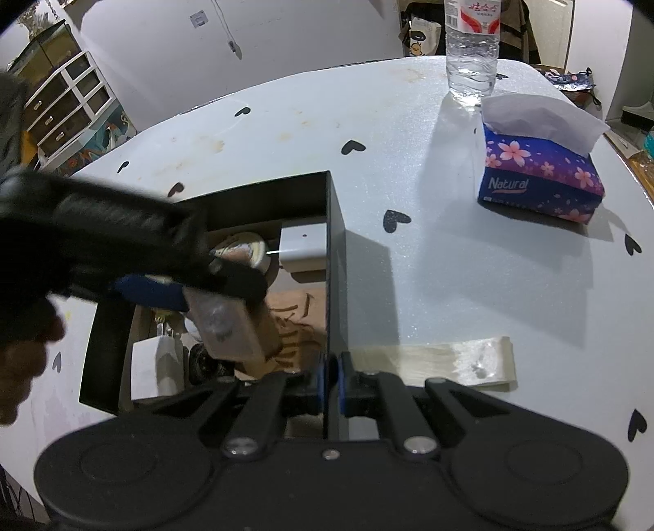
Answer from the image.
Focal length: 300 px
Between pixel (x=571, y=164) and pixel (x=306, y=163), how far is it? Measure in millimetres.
269 millimetres
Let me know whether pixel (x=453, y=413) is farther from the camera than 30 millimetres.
Yes
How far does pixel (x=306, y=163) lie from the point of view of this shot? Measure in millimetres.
320 millimetres
